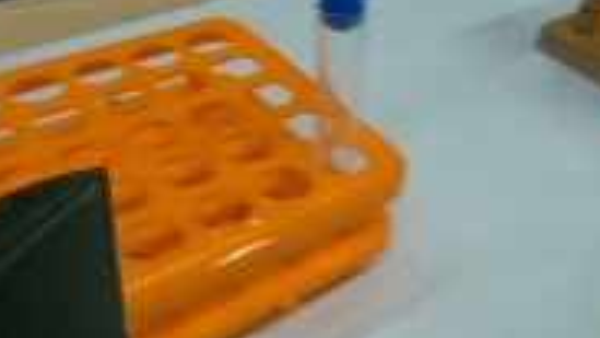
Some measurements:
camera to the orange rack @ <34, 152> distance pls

Around 24.0 cm.

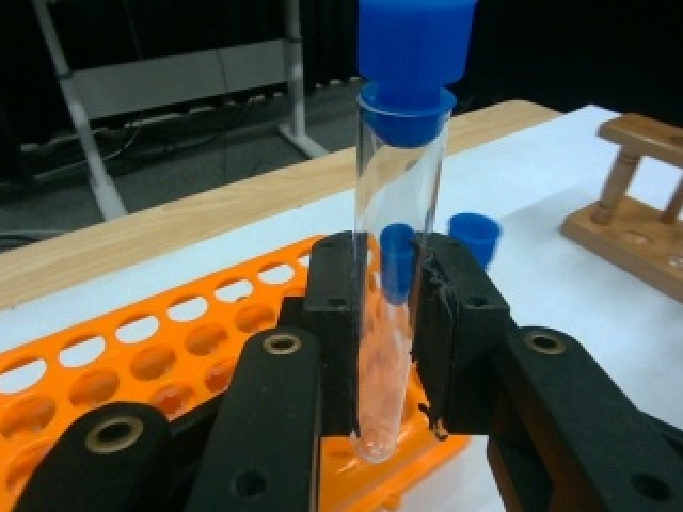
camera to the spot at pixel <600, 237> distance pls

Around 31.4 cm.

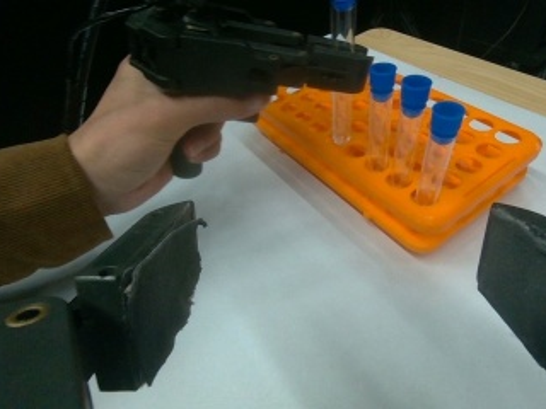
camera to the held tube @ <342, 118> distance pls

Around 27.3 cm.

